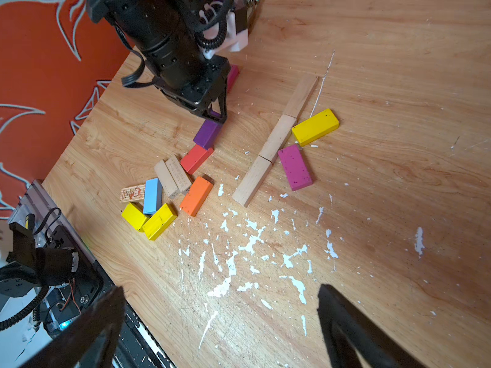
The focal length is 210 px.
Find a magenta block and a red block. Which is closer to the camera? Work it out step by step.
Magenta block: pixel (292, 161), depth ≈ 30.2 cm
Red block: pixel (198, 155), depth ≈ 36.7 cm
Depths: 30.2 < 36.7
Closer: magenta block
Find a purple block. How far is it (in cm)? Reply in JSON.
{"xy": [210, 128], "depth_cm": 35.9}
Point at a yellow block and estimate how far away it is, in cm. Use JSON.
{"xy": [321, 124], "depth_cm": 30.5}
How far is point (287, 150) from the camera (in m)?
0.310
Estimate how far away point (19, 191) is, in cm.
55.2
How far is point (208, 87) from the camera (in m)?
0.264
